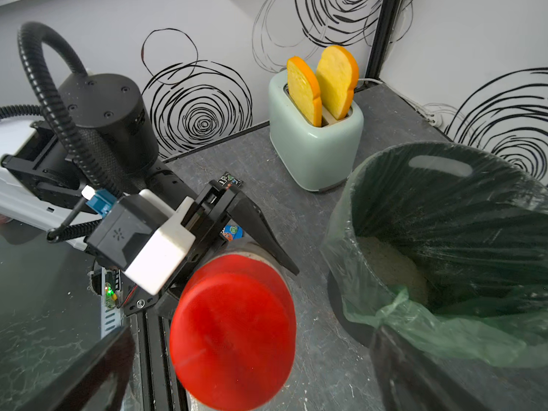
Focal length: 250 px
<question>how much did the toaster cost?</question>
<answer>i can't tell the toaster's price from a photo.</answer>
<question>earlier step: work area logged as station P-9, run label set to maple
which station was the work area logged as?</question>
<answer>it was logged as station P-9.</answer>
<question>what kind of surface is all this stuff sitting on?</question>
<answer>it's sitting on a dark grey tabletop.</answer>
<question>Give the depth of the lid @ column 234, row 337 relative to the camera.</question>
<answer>4.0 inches</answer>
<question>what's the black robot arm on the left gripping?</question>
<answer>a container with a red top</answer>
